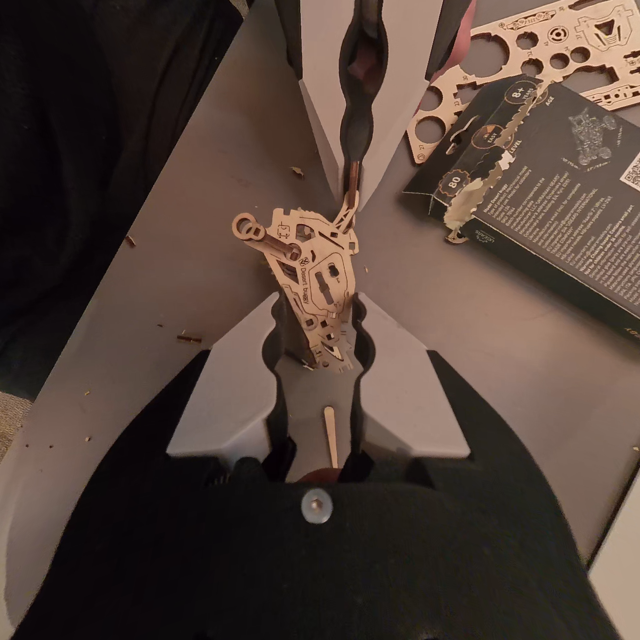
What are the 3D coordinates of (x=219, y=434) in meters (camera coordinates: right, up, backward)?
(-0.025, -0.028, -0.066)

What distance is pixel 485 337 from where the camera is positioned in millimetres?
180

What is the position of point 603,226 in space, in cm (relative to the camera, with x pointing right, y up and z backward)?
(16.1, 5.3, -15.3)

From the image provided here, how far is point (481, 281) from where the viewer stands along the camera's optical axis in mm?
184

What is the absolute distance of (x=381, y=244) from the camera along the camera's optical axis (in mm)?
195

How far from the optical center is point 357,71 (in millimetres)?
173

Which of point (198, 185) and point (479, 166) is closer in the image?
point (479, 166)

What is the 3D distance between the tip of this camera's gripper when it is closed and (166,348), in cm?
13.6

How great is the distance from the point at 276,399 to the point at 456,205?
0.167 m

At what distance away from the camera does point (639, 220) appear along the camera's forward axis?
15.1cm

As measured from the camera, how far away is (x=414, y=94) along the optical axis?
4.92 inches

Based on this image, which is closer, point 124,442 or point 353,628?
point 353,628

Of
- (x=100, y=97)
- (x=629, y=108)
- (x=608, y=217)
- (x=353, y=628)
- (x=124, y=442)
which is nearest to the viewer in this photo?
(x=353, y=628)

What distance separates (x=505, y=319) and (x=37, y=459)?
364mm

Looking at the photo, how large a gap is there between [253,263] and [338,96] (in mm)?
116

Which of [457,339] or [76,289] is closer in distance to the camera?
[457,339]

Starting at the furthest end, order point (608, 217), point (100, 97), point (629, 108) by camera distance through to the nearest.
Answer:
1. point (100, 97)
2. point (629, 108)
3. point (608, 217)

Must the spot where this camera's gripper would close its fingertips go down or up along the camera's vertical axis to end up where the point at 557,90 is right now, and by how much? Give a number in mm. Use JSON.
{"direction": "up", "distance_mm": 122}

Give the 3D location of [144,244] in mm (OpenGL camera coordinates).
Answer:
(-142, 61, -218)

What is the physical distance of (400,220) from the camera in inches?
7.66

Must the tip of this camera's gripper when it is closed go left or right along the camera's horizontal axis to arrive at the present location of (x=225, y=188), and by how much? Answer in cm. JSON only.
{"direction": "left", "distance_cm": 7.6}

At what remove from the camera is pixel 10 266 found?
18.8cm

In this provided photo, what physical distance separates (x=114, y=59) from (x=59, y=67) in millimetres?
58

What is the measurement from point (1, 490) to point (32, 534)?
0.143 ft

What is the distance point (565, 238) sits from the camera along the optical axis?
0.155 metres

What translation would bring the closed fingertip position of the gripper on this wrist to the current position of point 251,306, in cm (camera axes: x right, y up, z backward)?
(-5.2, -0.5, -5.0)
